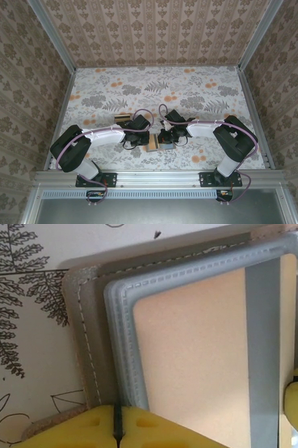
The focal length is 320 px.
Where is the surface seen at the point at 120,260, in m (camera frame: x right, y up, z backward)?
(-0.008, 0.020, -0.084)

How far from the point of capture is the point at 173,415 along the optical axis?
0.10m

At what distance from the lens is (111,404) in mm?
93

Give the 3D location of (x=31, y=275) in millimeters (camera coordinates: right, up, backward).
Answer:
(-30, 15, -76)

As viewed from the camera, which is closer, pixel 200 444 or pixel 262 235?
pixel 200 444

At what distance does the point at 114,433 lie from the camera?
7.5cm

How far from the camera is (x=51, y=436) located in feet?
0.24

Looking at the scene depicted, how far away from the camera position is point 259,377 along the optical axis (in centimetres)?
10.8

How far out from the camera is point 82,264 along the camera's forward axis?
3.16 inches

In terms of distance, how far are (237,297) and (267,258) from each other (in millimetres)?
14

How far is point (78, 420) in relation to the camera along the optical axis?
0.264ft

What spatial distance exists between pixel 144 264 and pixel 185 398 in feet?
0.14

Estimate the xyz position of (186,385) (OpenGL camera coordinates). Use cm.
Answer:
(1.1, -1.4, -9.7)

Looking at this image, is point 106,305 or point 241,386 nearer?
point 106,305

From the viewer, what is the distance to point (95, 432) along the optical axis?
75 millimetres

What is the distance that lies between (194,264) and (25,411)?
62 millimetres

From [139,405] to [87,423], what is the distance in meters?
0.02

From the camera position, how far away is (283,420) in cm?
12.1

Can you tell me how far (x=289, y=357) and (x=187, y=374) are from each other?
0.127 feet

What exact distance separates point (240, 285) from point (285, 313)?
0.02 m

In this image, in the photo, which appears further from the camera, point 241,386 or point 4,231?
point 241,386
